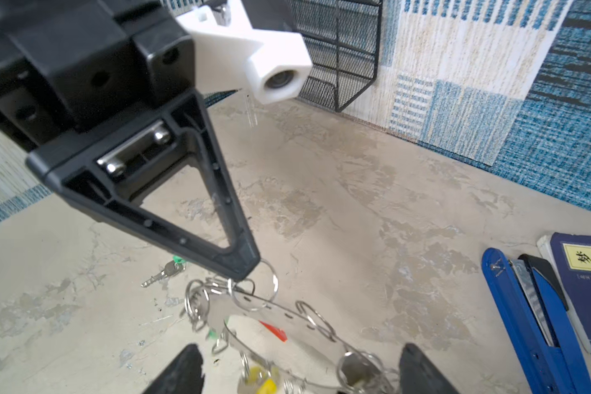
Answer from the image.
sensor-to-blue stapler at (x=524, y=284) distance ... 12.2 in
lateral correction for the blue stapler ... right: 9.8 in
